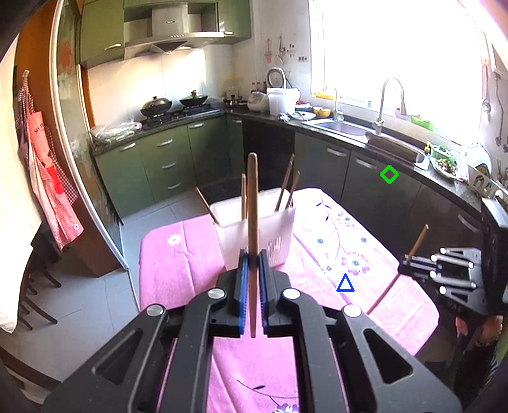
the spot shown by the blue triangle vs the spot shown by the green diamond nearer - the spot shown by the blue triangle
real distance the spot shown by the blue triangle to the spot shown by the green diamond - 65.9 cm
